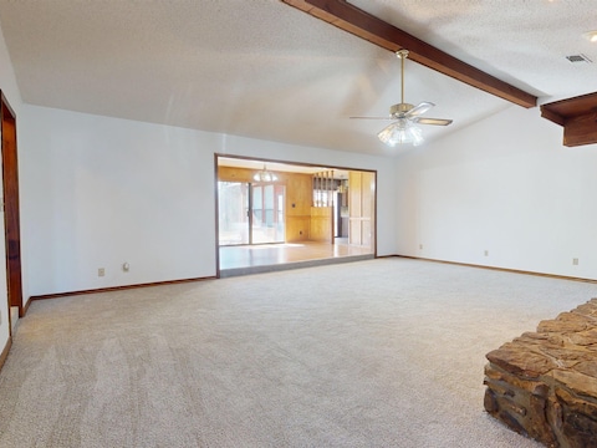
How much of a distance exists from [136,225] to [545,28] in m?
5.67

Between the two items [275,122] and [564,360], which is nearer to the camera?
[564,360]

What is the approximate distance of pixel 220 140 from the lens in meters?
6.13

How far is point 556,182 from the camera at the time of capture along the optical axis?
558 centimetres

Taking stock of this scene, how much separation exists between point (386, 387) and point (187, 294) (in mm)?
3449

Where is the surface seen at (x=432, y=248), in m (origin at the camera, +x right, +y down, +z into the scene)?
(2.97, 0.54, 7.64)

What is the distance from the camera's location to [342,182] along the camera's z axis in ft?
39.8

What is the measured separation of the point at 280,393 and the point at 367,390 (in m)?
0.55

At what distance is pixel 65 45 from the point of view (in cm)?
367

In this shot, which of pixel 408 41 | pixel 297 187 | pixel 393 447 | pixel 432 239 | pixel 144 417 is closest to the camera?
pixel 393 447

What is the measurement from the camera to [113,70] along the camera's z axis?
4168mm

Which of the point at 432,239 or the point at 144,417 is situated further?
the point at 432,239

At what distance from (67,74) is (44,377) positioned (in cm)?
323

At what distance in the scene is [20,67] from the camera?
4014 millimetres

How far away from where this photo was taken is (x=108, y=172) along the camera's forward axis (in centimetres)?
530

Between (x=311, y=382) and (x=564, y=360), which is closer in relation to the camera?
(x=564, y=360)

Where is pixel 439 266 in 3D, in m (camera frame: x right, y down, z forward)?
(2.82, 0.86, 6.86)

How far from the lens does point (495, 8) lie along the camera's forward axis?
3.15 metres

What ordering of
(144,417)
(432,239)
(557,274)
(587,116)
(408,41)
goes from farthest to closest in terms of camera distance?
(432,239), (557,274), (408,41), (587,116), (144,417)

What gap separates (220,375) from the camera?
2.53 m

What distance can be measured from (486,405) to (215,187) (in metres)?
5.10

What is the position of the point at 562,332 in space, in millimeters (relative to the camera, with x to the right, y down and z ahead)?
(1777, 731, 2240)

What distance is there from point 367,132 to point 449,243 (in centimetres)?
292
